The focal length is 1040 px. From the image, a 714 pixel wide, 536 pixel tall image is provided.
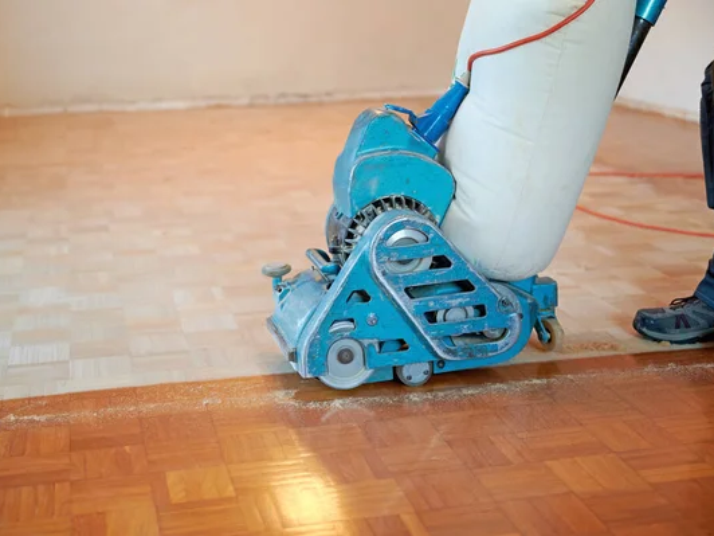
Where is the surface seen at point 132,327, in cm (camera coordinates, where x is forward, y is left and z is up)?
(258, 56, -15)

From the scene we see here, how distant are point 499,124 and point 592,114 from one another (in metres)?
0.19

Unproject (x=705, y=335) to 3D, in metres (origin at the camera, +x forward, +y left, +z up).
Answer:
(2.49, -0.83, -0.16)

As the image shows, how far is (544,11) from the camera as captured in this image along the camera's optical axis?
197 centimetres

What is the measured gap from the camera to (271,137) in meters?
5.12

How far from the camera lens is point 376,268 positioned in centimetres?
208

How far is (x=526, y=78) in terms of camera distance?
203cm

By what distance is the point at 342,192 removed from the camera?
7.07 feet

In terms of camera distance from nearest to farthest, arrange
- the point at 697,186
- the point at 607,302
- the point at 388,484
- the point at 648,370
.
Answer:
the point at 388,484
the point at 648,370
the point at 607,302
the point at 697,186

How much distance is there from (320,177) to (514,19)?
2271 mm

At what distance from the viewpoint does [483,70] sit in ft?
6.86

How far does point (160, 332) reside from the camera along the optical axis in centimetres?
255

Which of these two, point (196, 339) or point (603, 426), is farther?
point (196, 339)

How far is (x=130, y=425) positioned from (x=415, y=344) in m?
0.60

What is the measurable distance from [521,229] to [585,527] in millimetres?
664

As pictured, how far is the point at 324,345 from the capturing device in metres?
2.10

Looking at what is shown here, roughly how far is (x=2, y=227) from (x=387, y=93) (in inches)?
132

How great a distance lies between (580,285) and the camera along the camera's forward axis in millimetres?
2913

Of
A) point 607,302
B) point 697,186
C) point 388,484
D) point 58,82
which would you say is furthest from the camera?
point 58,82

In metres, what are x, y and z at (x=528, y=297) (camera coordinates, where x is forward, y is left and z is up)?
(2.26, -0.37, -0.06)

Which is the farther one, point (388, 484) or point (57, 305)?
point (57, 305)

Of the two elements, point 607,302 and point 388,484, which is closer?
point 388,484

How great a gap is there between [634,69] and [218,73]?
2.40m
